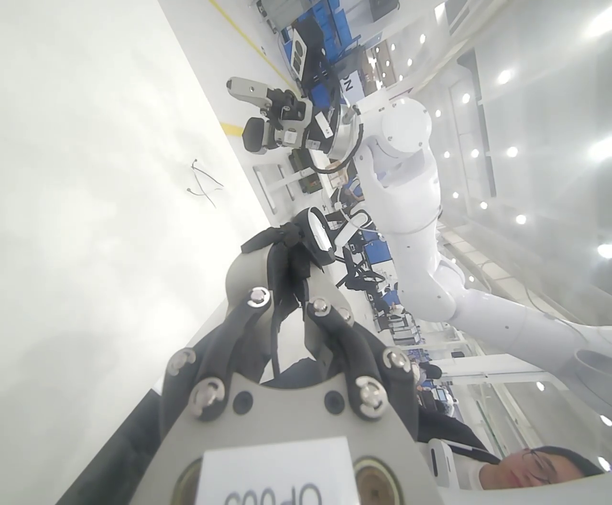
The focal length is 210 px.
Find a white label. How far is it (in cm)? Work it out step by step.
Position in the image: (311, 472)
Endpoints: (201, 471), (353, 471)
Span in pixels = 353 - 201 = 152 px
Physical span ≈ 3.3 cm
Distance = focal length · physical span / span in pixels = 210 · 3.3 / 152 = 4.6 cm
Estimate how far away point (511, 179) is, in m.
4.387
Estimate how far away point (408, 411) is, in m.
0.063
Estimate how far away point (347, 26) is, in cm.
413.7
